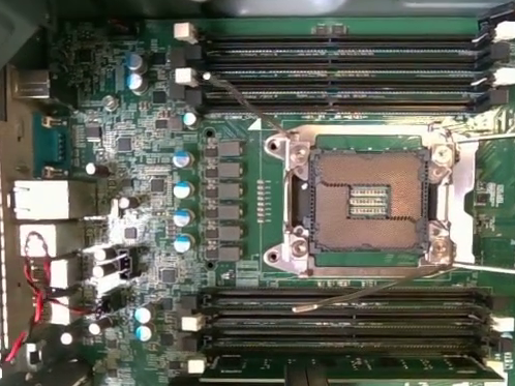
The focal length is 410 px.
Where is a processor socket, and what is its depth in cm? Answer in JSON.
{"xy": [372, 210], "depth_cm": 20.5}
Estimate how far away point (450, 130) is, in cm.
19.7
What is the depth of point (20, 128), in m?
0.184
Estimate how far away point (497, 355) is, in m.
0.205
